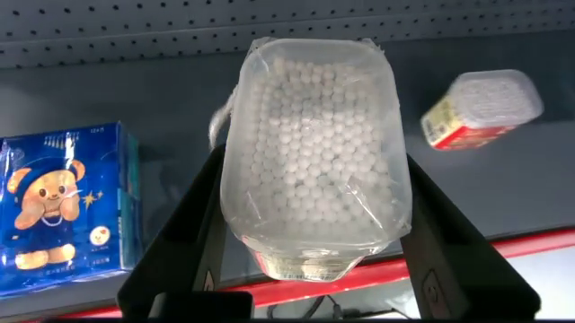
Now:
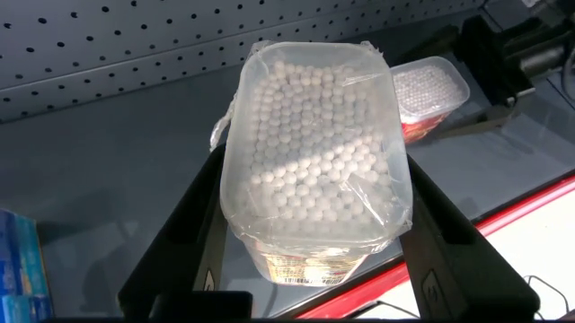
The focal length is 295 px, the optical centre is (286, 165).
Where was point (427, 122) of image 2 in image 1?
[489, 131]
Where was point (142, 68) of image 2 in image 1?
[240, 36]
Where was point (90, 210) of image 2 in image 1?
[178, 146]
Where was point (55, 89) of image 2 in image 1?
[169, 41]
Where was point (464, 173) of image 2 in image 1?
[515, 189]
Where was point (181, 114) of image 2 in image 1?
hidden
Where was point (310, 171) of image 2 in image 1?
moved
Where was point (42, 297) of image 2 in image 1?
[137, 203]
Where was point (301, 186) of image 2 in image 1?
moved
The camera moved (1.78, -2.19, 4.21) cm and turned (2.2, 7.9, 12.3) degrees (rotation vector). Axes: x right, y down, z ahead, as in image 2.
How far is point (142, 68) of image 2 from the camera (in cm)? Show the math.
In image 1: (240, 36)
Lens distortion: small
With the camera's turn undone = (240, 36) rotated by (-2.2, -7.9, -12.3) degrees = (172, 62)
Shift in x = 172 - 142 = 30 px
Pixels from centre = 172 - 286 = -114 px
Depth = (focal length * move right - pixels from centre * move ahead) / shift = (295 * 1.78 - (-114) * 4.21) / 30 = (525.1 - (-479.94)) / 30 = 1005.04 / 30 = 33.5 cm
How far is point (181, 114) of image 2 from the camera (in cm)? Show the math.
In image 1: hidden, so can't triangulate
Depth by eye ~ 34.6 cm
